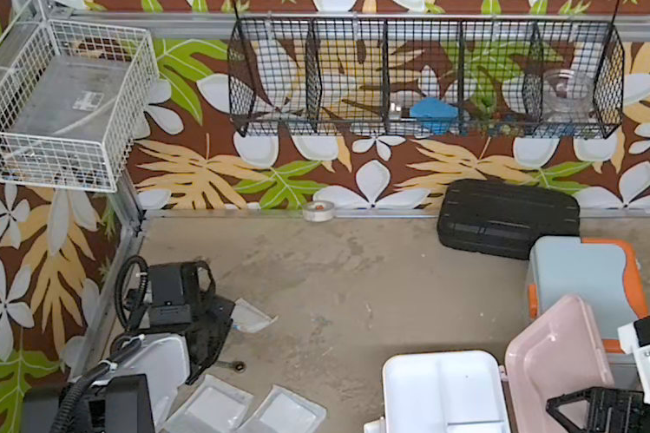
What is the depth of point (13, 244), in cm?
89.9
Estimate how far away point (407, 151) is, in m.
1.165
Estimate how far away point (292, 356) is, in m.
1.035
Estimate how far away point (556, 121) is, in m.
0.995
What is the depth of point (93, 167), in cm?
80.6
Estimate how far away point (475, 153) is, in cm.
116.6
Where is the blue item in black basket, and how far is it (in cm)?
(436, 114), 96.2 cm
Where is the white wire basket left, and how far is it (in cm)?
(55, 113), 85.6 cm
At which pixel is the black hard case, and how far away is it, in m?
(484, 216), 1.143 m
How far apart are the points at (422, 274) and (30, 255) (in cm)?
62.4
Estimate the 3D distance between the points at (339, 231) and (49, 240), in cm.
48.3
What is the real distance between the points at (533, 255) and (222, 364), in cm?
52.4
